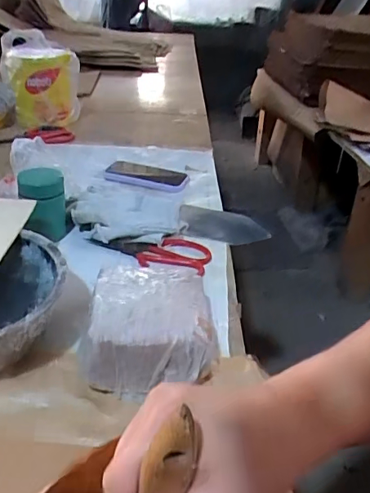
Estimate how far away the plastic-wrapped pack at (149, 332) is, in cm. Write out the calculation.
Opposite edges: (79, 344), (218, 344)
Actual size ≈ 13.9 cm
Size in pixels = 218 - 79 = 139 px
Focal length ≈ 490 px
Distance from the camera = focal length × actual size / size in pixels = 490 × 13.9 / 139 = 49.0 cm
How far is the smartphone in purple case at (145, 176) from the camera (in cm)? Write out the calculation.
Opposite edges: (105, 168), (186, 183)
Actual size ≈ 15.3 cm
Size in pixels = √((186 - 105)² + (183 - 168)²) = 82 px
Distance from the camera = focal length × actual size / size in pixels = 490 × 15.3 / 82 = 91.4 cm
